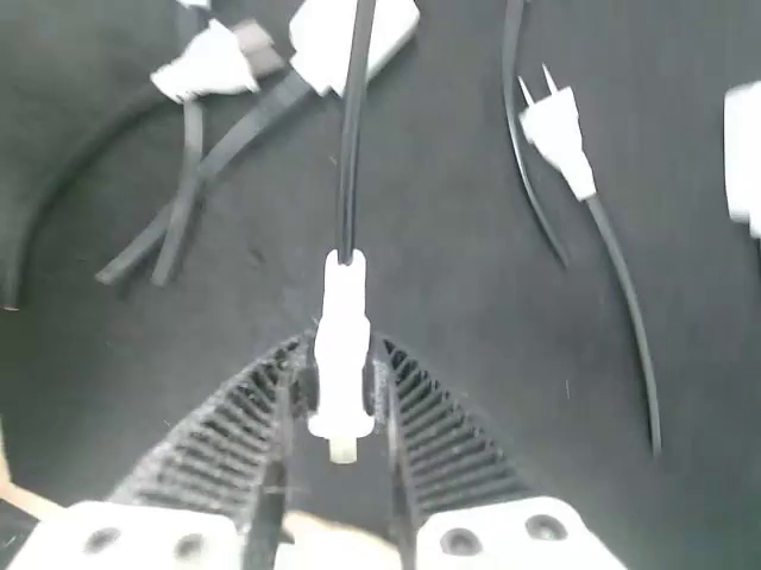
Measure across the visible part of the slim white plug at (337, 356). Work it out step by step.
Physical size ~ 1.2 cm
Opposite edges: (314, 356), (368, 356)
Apparent size = 368 - 314 = 54 px
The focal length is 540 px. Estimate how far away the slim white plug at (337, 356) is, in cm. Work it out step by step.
Depth = focal length * physical size / apparent size = 540 * 1.2 / 54 = 12.0 cm
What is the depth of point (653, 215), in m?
0.265
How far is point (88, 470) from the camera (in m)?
0.252
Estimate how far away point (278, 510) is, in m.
0.094
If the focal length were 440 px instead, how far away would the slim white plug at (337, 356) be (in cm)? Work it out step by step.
Depth = focal length * physical size / apparent size = 440 * 1.2 / 54 = 9.8 cm
